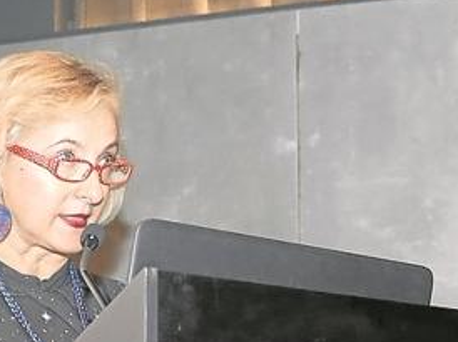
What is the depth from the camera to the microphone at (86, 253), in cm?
255.0
